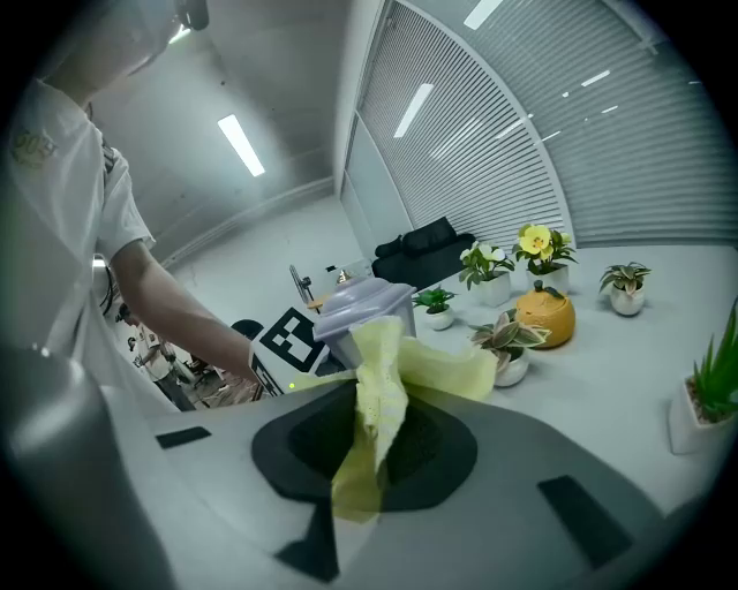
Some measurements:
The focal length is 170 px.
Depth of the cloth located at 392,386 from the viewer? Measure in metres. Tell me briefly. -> 0.08 m, roughly.
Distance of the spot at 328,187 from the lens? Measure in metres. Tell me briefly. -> Maybe 3.30 m.
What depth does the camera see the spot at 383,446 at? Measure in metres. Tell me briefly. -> Depth: 0.08 m.
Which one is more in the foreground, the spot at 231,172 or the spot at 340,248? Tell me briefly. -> The spot at 231,172, it seems.
